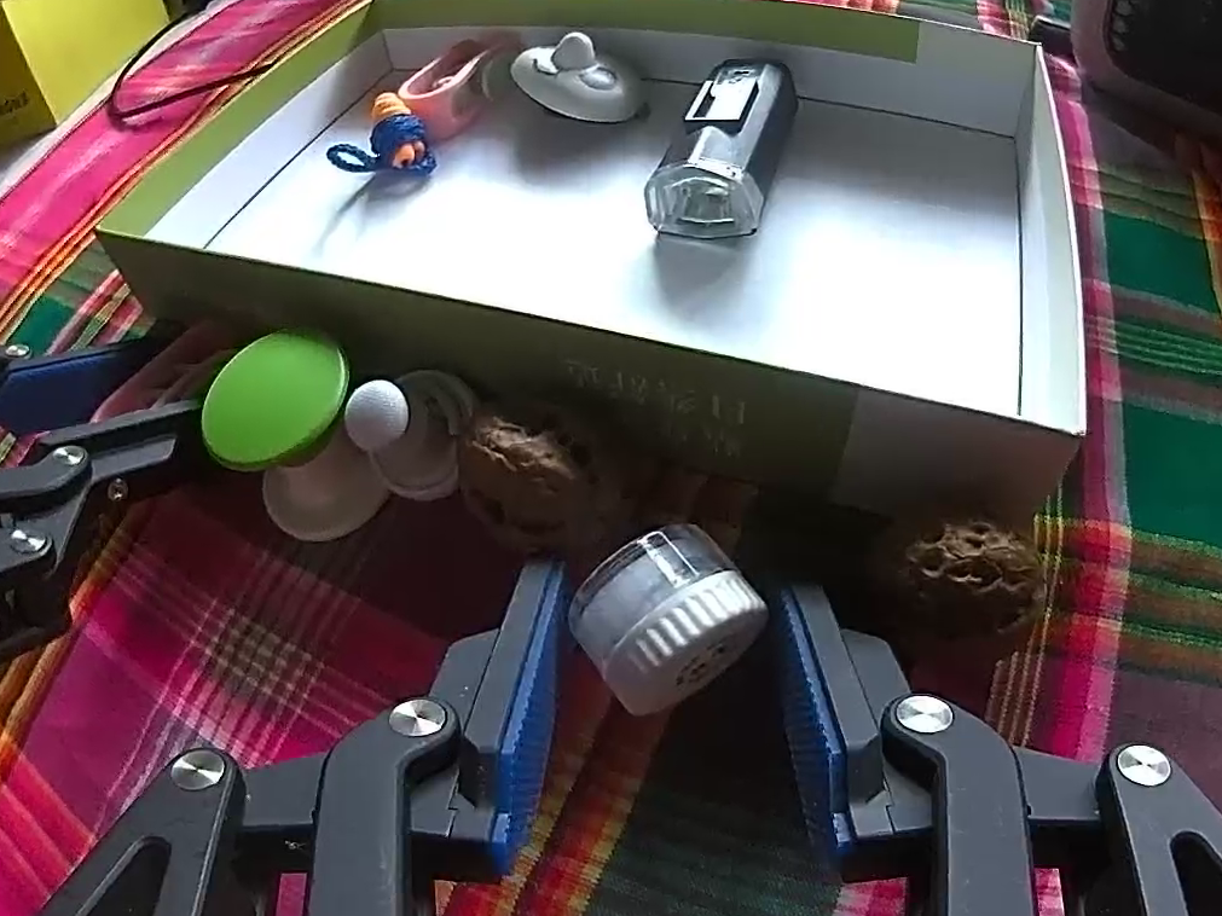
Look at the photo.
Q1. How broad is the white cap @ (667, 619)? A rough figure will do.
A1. 26mm

